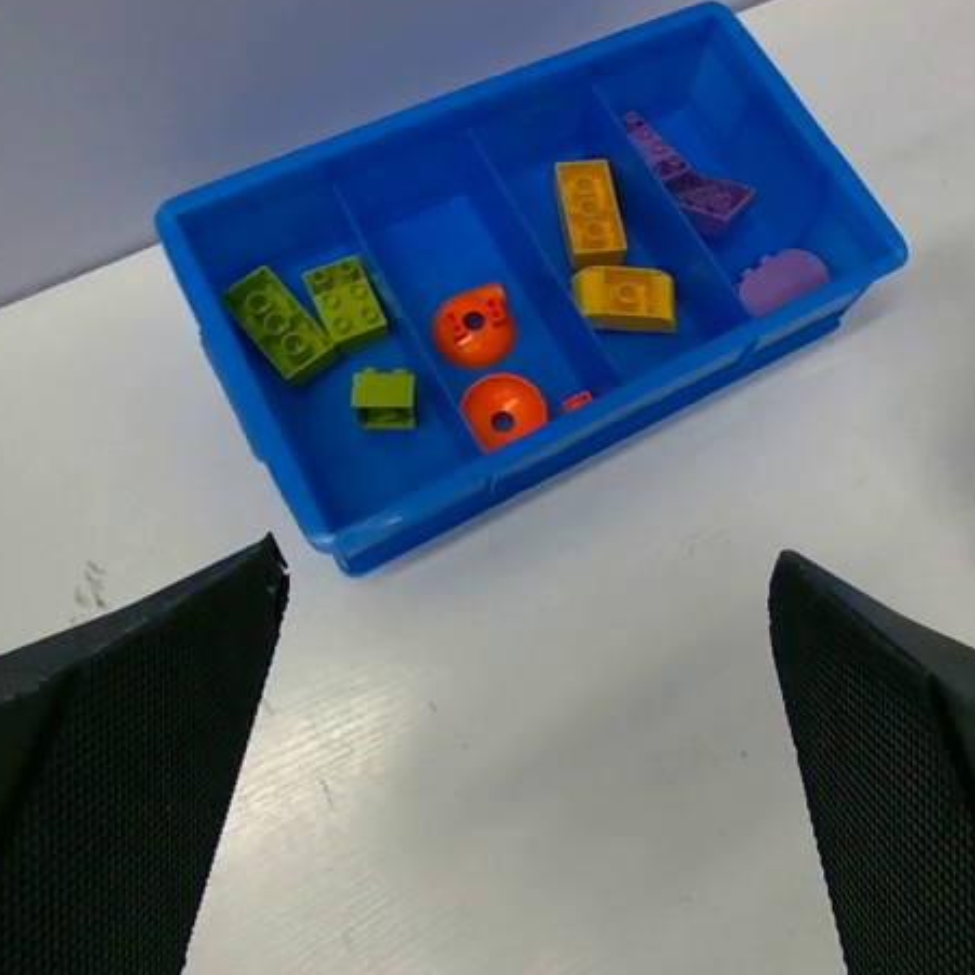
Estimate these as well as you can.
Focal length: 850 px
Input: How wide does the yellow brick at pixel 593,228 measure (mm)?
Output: 34 mm
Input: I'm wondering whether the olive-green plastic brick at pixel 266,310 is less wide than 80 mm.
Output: yes
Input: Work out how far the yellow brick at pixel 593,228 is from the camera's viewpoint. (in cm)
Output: 50.7 cm
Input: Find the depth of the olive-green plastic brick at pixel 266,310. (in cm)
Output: 46.3 cm
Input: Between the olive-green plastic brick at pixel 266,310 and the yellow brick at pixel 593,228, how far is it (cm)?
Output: 19.5 cm
